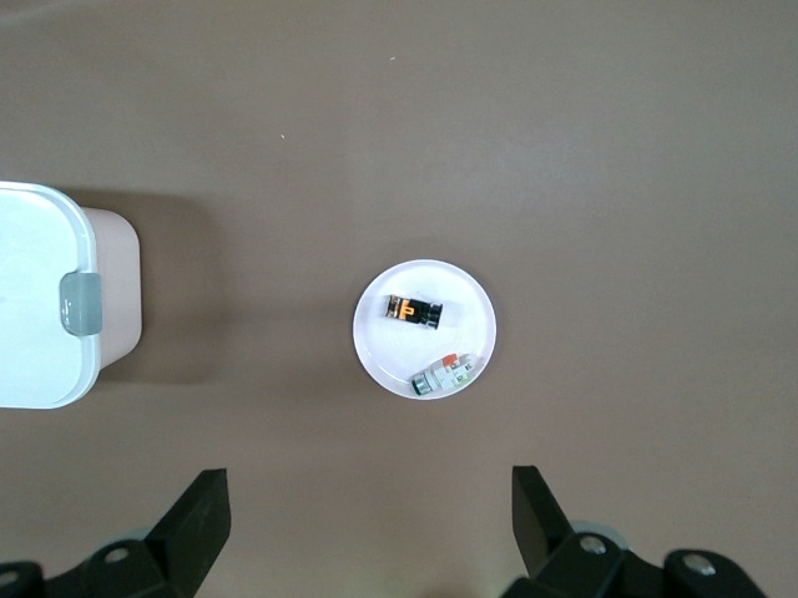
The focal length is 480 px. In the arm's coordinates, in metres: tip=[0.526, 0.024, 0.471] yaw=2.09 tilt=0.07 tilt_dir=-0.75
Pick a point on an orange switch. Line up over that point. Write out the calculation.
Orange switch: pixel (415, 312)
Where the gripper would land: (412, 299)
Error right in the picture ≈ 0.005 m
Error up in the picture ≈ -0.016 m
Picture right, in the arm's axes = (cos(yaw), sin(yaw)) = (cos(2.09), sin(2.09)) = (-0.496, 0.868)
Picture up, in the arm's axes = (-sin(yaw), cos(yaw)) = (-0.868, -0.496)
Move = error right · picture right + error up · picture up = 0.005 · (-0.496, 0.868) + (-0.016) · (-0.868, -0.496) = (0.011, 0.012) m
Target = tip + move = (0.526, 0.024) + (0.011, 0.012) = (0.537, 0.036) m
Distance to move = √(0.011² + 0.012²) = 0.016 m
Lined up before the move (within 0.02 m)? 0.016 < 0.02, so yes
